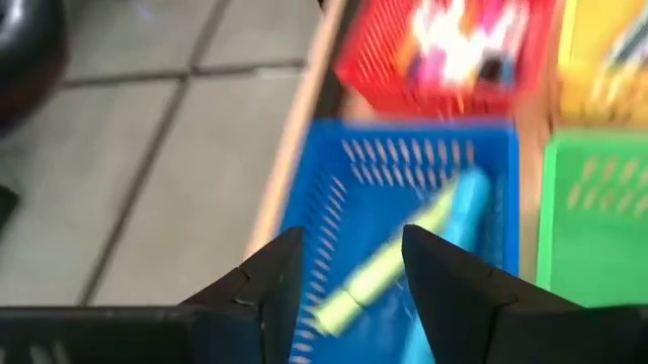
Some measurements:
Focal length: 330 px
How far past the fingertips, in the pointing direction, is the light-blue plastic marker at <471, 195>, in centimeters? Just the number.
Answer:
6.8
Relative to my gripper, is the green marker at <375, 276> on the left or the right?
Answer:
right
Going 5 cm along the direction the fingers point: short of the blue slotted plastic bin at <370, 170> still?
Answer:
yes
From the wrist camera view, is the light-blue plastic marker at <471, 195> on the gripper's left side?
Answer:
no
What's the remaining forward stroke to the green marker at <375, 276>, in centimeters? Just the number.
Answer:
6.6
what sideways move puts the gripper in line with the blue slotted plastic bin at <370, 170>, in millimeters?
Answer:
right by 19
